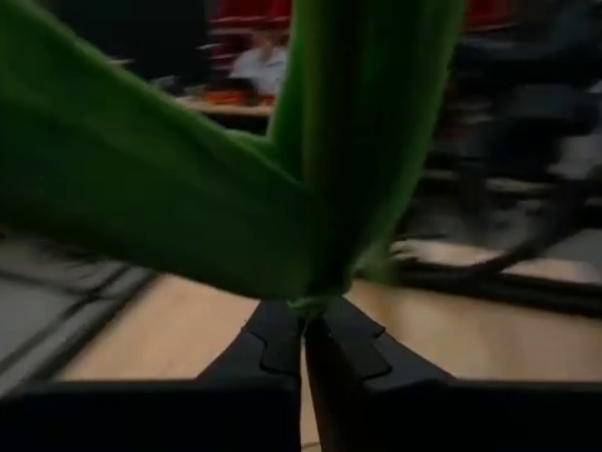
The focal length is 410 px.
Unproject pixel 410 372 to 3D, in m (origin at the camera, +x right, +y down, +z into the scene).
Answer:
(0.016, 0.022, 0.062)

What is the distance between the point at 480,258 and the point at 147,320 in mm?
582

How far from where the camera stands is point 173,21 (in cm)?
360.1

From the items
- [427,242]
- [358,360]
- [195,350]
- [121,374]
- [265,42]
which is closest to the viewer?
[358,360]

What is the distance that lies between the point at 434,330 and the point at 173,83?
306.8 cm

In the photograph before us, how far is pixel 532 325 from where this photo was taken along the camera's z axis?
0.620 metres

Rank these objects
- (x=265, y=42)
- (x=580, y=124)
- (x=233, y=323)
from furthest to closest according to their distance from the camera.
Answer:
1. (x=265, y=42)
2. (x=233, y=323)
3. (x=580, y=124)

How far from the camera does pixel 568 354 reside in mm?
568

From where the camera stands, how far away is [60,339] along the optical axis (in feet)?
1.703

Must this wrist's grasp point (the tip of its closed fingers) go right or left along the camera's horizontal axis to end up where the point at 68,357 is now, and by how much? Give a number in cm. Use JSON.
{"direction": "left", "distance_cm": 30.6}

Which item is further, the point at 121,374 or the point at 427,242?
the point at 427,242

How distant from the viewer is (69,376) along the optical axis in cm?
48.3

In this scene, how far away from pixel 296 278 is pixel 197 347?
0.507 metres

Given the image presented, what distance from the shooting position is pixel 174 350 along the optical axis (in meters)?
0.534

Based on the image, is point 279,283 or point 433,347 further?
point 433,347

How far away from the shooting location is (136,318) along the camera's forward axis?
1.945ft

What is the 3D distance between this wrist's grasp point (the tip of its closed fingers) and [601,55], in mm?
392

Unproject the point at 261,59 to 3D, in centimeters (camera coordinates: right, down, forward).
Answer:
(-29.5, -122.2, 297.6)

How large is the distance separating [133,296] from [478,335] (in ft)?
1.724

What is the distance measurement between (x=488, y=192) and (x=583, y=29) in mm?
159

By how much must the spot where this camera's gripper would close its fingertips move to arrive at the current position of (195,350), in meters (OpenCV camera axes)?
(-0.145, 0.149, 0.427)

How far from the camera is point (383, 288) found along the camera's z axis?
0.693 metres

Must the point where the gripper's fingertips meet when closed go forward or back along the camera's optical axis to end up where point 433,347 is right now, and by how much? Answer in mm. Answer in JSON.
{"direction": "forward", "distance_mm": 459}

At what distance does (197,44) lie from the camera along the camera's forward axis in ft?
11.896

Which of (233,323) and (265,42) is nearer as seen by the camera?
(233,323)

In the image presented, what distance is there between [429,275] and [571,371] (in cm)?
22.7

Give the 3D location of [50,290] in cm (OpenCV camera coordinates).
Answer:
(-129.4, 33.4, 198.9)
